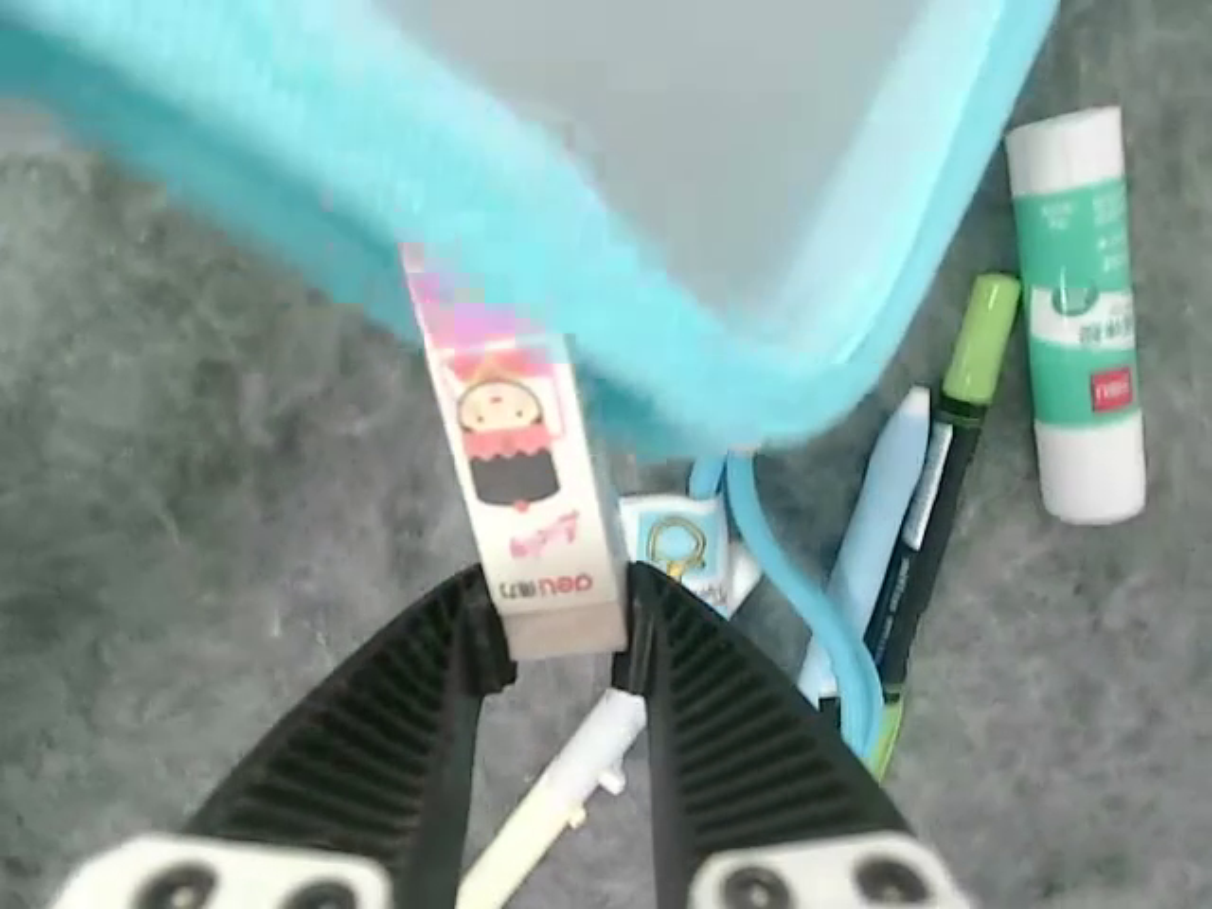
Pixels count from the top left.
Of the pink eraser and the small tag, the one in front from the camera's view is the pink eraser.
The maximum extent of the glue stick is roughly 3 inches.
The depth of the blue pen at pixel x=870, y=557 is 8 inches.
